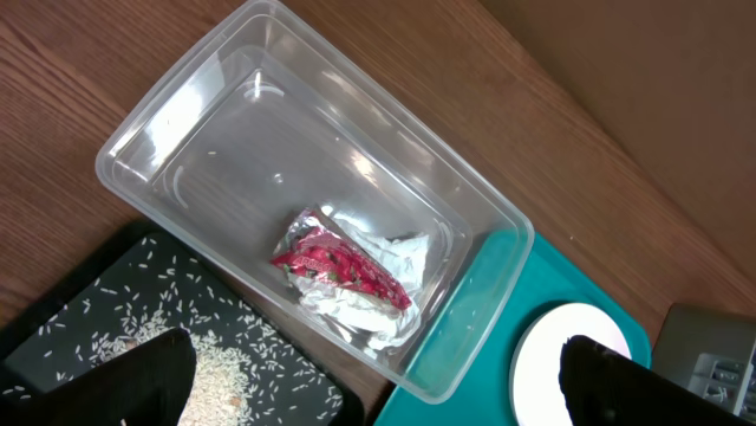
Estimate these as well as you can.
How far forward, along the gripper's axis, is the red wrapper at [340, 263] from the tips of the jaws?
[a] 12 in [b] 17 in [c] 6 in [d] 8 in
d
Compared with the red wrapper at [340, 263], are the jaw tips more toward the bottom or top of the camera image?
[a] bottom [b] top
a
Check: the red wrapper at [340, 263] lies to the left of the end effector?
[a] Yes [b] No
a
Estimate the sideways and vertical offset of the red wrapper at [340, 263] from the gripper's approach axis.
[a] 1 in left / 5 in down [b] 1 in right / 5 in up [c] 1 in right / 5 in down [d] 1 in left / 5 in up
a
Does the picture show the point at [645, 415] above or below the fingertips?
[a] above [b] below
b
